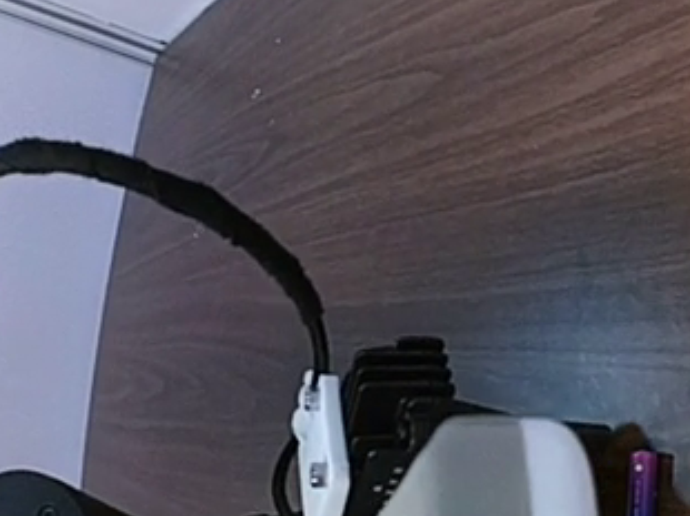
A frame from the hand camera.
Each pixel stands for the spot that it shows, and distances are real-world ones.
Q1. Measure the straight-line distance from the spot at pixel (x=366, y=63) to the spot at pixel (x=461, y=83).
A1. 11.2 cm

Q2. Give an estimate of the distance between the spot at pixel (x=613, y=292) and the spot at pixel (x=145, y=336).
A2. 54.6 cm

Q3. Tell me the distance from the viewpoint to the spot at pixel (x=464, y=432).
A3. 6.4 cm

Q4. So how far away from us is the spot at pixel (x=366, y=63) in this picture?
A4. 49.9 cm

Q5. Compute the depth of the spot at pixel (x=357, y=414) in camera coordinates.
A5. 18.6 cm

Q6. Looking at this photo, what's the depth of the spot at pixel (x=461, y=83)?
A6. 40.5 cm

